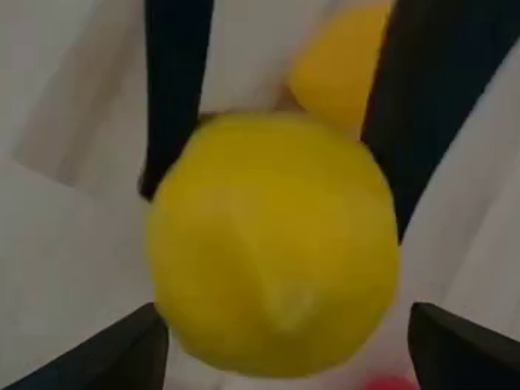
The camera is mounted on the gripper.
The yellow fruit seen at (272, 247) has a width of 4.7 centimeters.
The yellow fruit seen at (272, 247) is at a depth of 7.9 centimeters.
